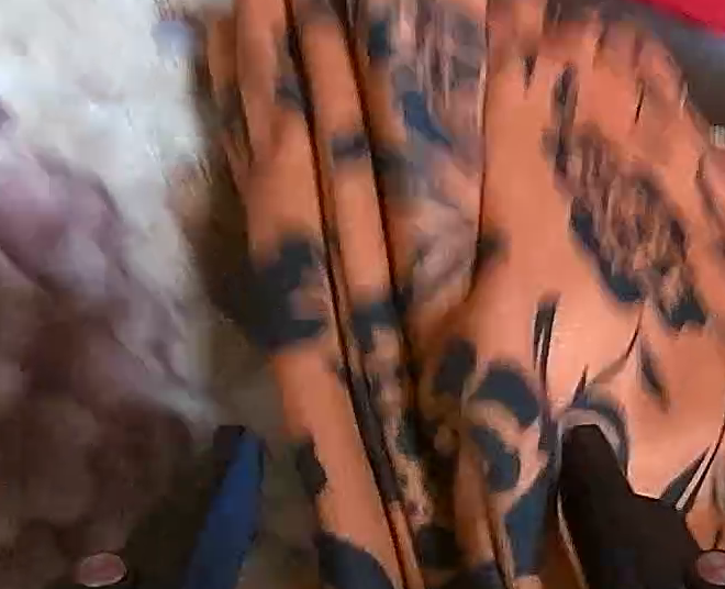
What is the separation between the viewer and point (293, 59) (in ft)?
0.471

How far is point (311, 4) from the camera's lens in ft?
0.465

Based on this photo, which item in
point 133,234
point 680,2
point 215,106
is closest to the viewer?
point 133,234

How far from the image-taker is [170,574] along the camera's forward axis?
0.079 metres

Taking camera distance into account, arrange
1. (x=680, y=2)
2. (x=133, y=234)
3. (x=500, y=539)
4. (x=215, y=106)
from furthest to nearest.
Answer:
(x=680, y=2) > (x=215, y=106) > (x=133, y=234) > (x=500, y=539)

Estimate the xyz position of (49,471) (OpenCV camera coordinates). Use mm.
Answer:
(-69, 39, 133)

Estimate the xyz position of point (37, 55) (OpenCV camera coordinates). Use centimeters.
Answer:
(-10.6, -7.6, 19.1)

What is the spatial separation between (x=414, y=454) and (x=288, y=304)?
0.034 metres

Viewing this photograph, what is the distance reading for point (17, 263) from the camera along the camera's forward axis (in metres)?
0.155

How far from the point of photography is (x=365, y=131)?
12.9cm

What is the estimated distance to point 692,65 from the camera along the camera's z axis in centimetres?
47.4

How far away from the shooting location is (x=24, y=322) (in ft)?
0.488

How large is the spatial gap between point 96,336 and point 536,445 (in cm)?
10.7

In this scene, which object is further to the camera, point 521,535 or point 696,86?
point 696,86

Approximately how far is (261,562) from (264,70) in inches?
4.30

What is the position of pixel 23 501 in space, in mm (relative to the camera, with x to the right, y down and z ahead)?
(-73, 45, 127)

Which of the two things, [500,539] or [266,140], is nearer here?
[500,539]

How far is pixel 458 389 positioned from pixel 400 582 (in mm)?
32

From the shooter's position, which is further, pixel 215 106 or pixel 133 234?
pixel 215 106

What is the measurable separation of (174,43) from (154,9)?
2.1cm

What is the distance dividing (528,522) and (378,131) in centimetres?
7.5

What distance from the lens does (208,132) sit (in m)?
0.200

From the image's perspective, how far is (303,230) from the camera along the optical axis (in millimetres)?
123
